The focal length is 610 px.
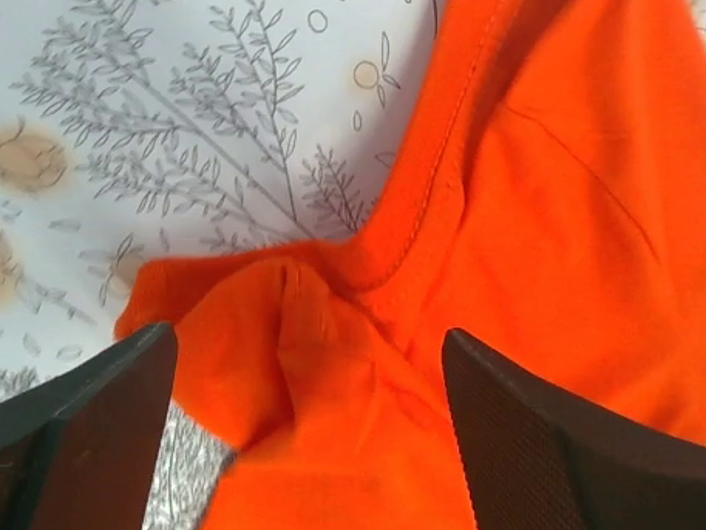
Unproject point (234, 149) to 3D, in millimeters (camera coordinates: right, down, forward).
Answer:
(-37, -36, 188)

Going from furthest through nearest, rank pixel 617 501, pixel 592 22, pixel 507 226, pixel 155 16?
1. pixel 507 226
2. pixel 592 22
3. pixel 155 16
4. pixel 617 501

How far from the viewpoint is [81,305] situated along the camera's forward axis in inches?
7.57

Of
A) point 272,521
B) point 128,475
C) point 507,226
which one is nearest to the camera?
point 128,475

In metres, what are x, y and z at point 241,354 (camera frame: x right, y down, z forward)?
(-0.034, 0.028, 0.184)

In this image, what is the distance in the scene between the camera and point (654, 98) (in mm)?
212

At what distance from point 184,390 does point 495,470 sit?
0.112 m

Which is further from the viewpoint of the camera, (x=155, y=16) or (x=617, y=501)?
(x=155, y=16)

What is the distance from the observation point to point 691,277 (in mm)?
246

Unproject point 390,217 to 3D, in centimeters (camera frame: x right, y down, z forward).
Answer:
(1.1, -1.5, 19.3)

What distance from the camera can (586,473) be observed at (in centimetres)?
7.5

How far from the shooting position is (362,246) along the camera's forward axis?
0.634 ft

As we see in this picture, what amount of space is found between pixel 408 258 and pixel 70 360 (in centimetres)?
11.8

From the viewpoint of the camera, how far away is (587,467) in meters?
0.074

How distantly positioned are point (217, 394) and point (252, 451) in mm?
26

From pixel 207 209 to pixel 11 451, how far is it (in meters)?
0.129

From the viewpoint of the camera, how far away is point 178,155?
0.184 metres

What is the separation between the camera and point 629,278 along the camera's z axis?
0.770 ft

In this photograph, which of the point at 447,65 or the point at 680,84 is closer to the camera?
the point at 447,65

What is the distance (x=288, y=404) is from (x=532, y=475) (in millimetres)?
113

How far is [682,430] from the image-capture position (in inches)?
10.82

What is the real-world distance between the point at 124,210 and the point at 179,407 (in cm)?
6.6

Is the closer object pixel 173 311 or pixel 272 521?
pixel 173 311
